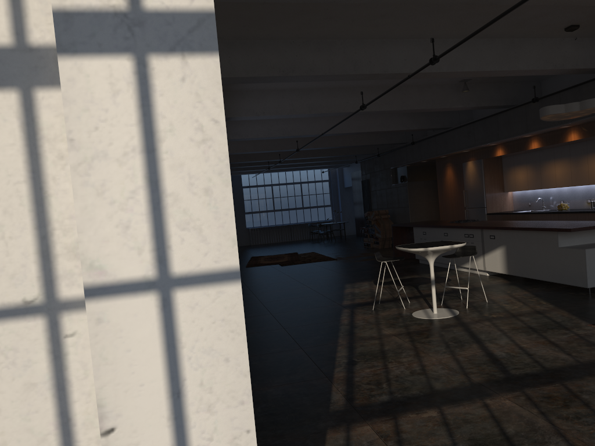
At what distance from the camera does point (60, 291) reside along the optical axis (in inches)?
56.7

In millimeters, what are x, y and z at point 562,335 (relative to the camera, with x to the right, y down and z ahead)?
(2566, 1069, 5436)

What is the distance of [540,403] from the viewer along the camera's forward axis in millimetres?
3769

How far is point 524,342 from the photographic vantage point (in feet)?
17.4

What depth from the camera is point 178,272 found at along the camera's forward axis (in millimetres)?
1386

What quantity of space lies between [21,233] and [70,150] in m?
0.30

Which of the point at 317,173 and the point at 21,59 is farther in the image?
the point at 317,173

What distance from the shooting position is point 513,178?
1291 centimetres

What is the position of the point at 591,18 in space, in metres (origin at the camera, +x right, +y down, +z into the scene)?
(3.96, -3.15, 7.50)

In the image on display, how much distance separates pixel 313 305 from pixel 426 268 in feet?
13.2

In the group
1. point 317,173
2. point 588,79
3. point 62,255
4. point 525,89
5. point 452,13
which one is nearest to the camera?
point 62,255

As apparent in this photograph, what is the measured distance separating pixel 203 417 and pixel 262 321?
6.14 meters

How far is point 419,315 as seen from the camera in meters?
6.96

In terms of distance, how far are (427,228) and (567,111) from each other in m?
4.72

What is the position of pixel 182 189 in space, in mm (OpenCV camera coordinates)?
(-369, -120, 1384)

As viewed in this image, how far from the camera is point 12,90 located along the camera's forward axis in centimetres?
140

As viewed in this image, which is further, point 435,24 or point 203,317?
point 435,24

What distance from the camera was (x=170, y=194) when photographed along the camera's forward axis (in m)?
1.38

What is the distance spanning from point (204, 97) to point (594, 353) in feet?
15.3

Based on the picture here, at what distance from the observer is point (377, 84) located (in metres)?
10.5

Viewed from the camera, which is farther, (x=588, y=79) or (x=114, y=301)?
(x=588, y=79)

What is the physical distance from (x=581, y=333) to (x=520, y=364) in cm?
126

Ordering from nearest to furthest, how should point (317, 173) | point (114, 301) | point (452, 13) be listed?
point (114, 301) → point (452, 13) → point (317, 173)
